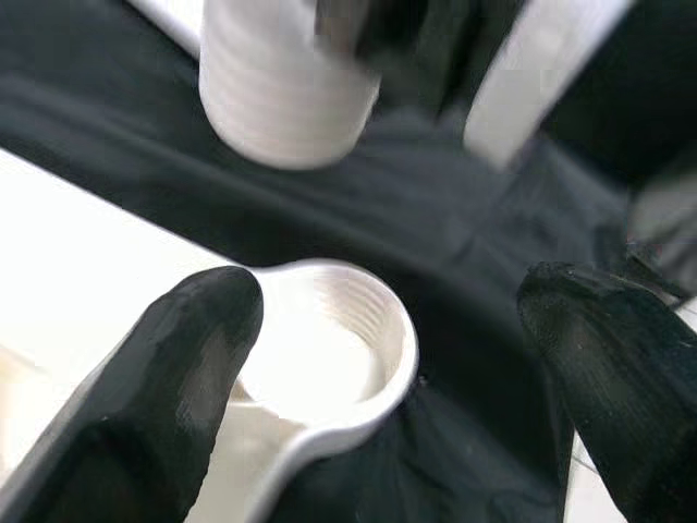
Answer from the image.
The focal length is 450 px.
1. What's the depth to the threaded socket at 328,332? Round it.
roughly 16 cm
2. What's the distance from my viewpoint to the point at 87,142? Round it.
roughly 18 cm
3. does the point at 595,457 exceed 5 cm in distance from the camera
yes
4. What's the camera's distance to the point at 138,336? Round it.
roughly 6 cm
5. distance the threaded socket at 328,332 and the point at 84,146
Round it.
roughly 13 cm
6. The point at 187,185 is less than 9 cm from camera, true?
no
